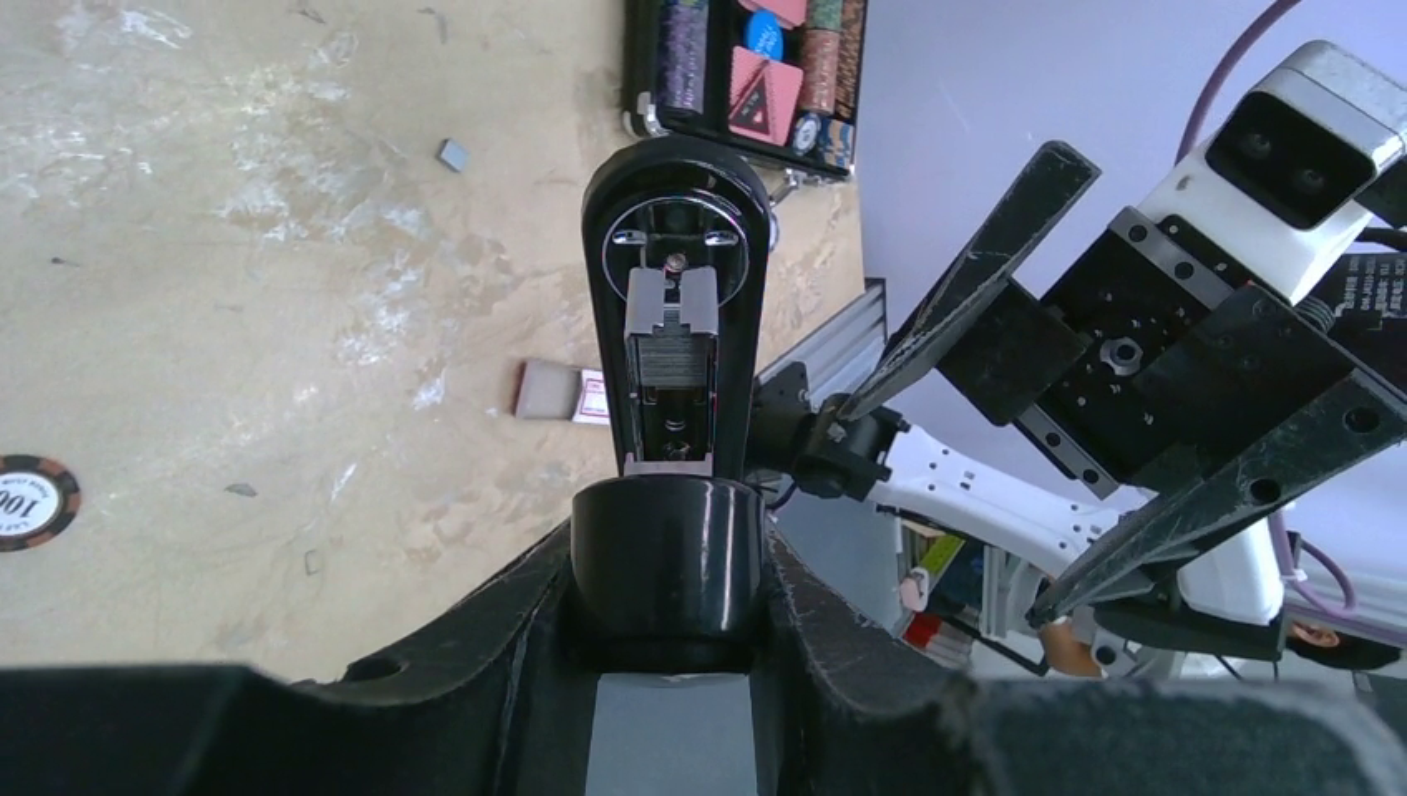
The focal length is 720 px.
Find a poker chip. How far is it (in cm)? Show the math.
Location: (42, 496)
Opposite edges: (40, 458), (40, 543)
Apparent size = 543 - 458 = 85 px
Actual size ≈ 3.6 cm
Depth = focal length · actual size / apparent size = 720 · 3.6 / 85 = 30.5 cm
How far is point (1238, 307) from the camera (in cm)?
23.2
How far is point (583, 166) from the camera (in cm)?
49.2
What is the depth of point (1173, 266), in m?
0.25
